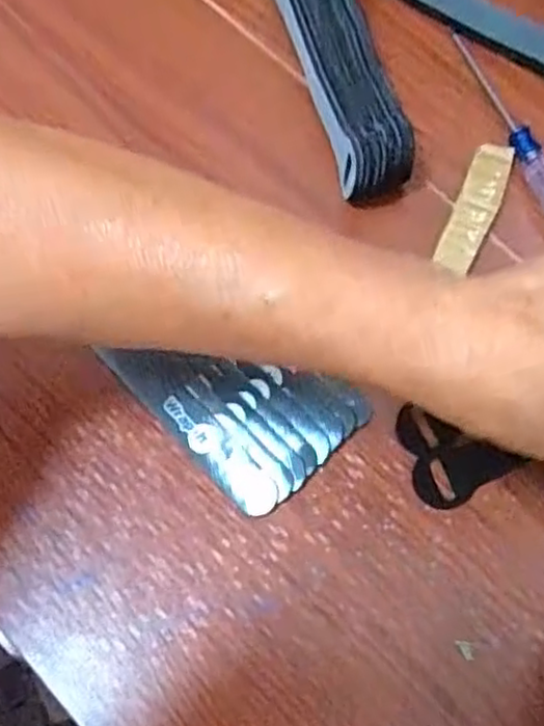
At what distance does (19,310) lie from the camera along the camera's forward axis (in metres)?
0.227

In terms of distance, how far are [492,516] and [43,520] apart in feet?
0.645

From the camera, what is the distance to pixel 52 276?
8.64 inches

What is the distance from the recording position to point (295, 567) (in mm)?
296

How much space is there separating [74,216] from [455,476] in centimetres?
18.8

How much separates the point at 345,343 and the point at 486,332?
0.044m

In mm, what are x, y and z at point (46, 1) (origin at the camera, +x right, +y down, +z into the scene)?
(-122, -189, 427)

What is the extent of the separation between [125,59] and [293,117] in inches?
3.81

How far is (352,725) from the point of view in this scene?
0.876 ft

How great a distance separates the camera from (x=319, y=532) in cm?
30.3

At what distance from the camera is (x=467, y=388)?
0.731ft

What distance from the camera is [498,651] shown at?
27.6cm

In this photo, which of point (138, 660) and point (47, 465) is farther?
point (47, 465)

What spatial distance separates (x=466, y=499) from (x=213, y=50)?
0.893 feet

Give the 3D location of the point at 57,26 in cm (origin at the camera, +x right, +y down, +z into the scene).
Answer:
(-11.6, -17.6, 42.7)

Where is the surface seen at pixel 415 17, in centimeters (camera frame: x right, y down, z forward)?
(7.7, -17.8, 41.6)

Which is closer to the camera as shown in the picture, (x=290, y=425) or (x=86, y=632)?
(x=86, y=632)

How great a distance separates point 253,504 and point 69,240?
5.58 inches

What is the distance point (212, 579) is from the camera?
0.967 ft

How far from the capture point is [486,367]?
0.722ft
